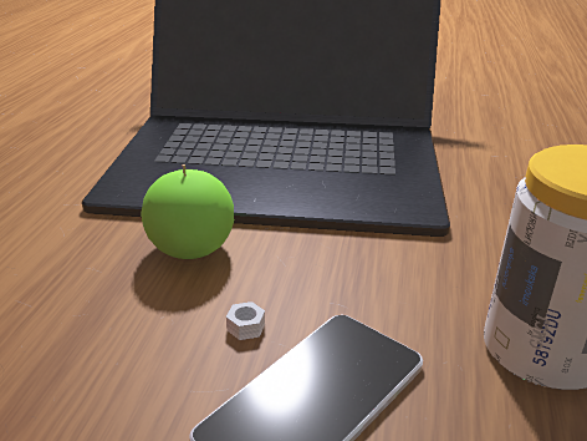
### Tell me: the phone at (305, 409) or the nut at (249, 315), which is nearer the camera?
the phone

### Which lies at the greater depth: the laptop at (294, 84) or the jar at (573, 264)?
the laptop

### Has the spot at pixel (561, 279) got more than 600 mm of space between it and the camera? Reply YES or NO.
NO

### Which is more close to camera, the spot at pixel (279, 370) or the spot at pixel (223, 228)?
the spot at pixel (279, 370)

